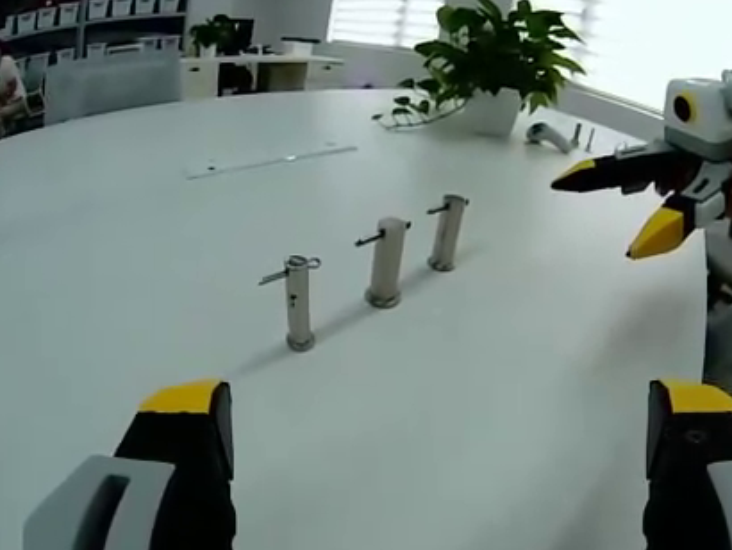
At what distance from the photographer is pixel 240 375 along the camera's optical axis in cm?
21.3

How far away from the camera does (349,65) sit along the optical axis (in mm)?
3433

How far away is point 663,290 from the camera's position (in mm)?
311

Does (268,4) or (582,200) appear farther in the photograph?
(268,4)

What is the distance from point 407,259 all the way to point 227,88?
3.99 metres

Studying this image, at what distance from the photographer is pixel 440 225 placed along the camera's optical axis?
12.14 inches

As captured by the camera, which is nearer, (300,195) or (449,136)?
(300,195)

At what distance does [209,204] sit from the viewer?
0.39 meters

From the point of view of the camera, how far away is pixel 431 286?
304mm

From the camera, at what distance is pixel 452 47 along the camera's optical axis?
2.295ft

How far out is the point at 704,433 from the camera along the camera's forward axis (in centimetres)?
5.9

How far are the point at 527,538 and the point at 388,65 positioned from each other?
355.8 centimetres

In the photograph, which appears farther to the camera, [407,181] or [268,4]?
[268,4]

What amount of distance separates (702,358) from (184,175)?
611mm

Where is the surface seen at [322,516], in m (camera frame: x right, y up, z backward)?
(-0.025, -0.112, -0.147)

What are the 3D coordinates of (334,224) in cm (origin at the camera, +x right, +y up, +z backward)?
(-3.2, 5.1, -37.8)

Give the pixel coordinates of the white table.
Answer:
(52, 270)

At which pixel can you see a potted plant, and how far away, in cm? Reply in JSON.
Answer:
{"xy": [495, 61], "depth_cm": 68.9}
